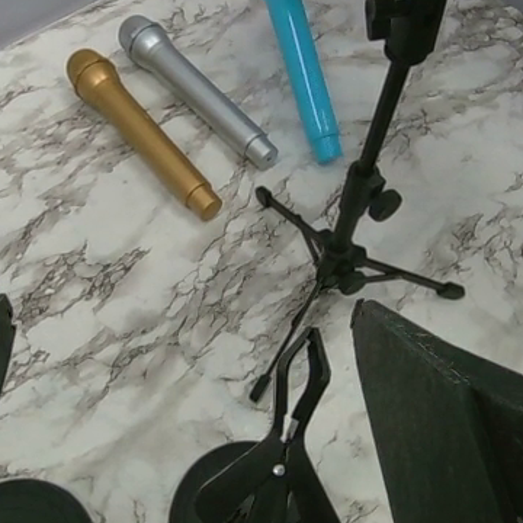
Is the clip stand at x=252, y=512 on the left or right of the gripper as seen in the photo?

right

whats the distance gripper tips -> the black tripod stand at x=407, y=0
I need it in centimeters.

18.3 cm

